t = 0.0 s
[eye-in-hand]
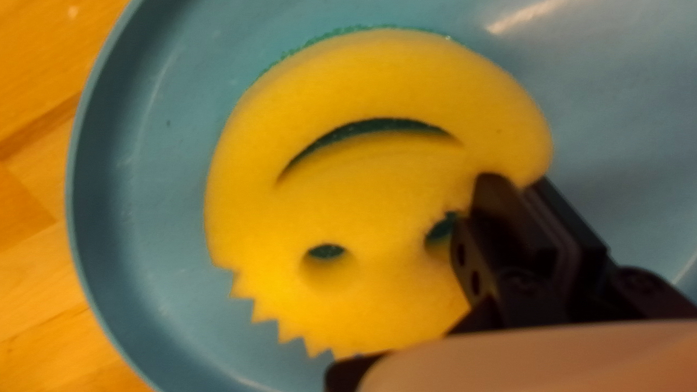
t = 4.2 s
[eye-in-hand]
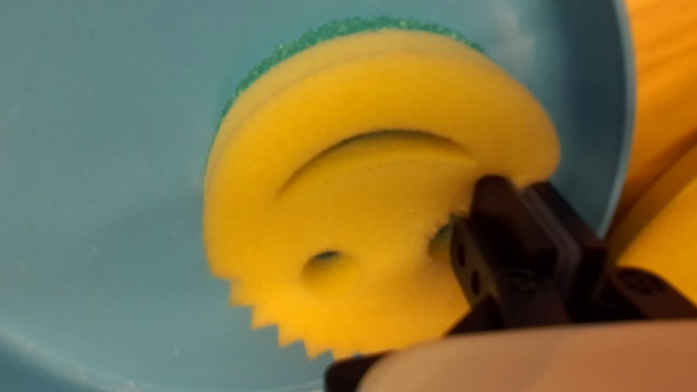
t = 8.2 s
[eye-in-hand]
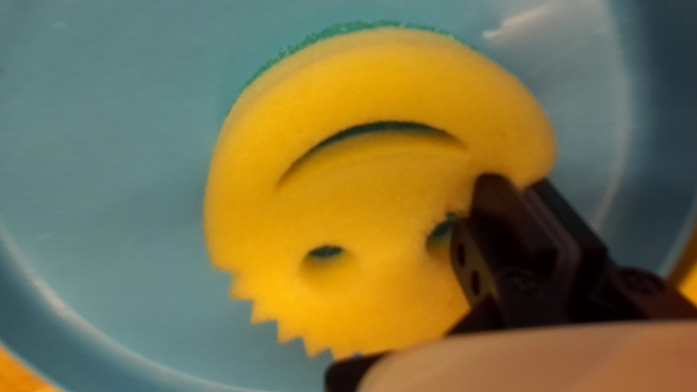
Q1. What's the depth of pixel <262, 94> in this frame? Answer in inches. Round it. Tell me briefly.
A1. Approximately 5 inches.

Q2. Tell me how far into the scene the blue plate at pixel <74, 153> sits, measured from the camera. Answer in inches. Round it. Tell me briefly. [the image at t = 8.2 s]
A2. About 7 inches.

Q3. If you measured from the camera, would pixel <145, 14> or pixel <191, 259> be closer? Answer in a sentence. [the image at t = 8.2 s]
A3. I'd say pixel <145, 14>.

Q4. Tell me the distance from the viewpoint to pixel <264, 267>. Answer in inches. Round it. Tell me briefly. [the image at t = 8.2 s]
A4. About 6 inches from the camera.

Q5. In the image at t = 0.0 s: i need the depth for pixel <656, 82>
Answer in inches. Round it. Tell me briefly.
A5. Roughly 8 inches from the viewpoint.

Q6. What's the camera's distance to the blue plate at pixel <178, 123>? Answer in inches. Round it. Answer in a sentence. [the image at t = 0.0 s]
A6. I'd estimate 7 inches.

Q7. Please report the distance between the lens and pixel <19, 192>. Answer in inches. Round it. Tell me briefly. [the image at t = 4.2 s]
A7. Somewhere near 7 inches.

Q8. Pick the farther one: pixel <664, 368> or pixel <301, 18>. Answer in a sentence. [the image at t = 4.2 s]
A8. That would be pixel <301, 18>.

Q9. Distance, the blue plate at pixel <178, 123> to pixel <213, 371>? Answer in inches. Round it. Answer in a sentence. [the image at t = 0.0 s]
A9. I get 5 inches.

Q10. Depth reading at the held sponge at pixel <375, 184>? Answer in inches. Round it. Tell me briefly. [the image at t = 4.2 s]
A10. 6 inches from the camera.

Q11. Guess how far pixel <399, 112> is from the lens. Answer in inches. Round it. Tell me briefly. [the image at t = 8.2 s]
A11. 6 inches from the camera.

